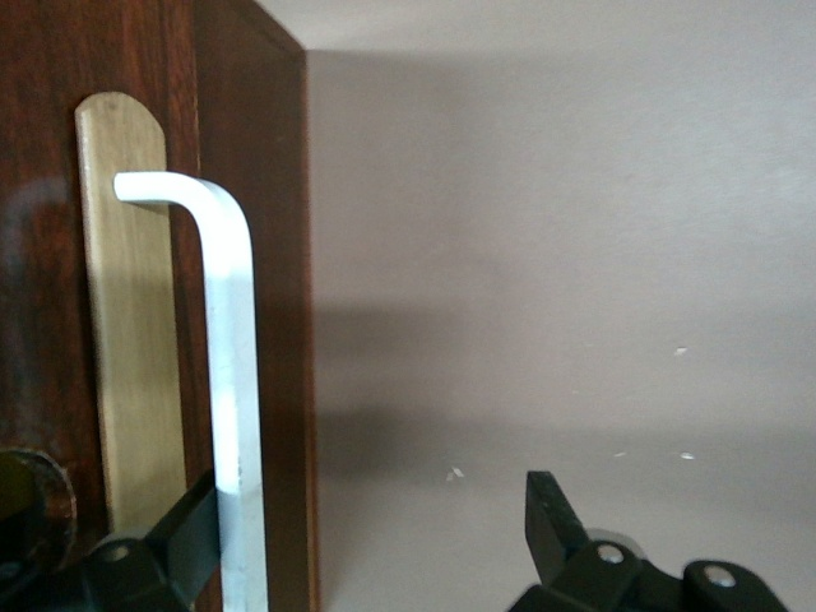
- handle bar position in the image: 235,384
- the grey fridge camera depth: Not in this picture
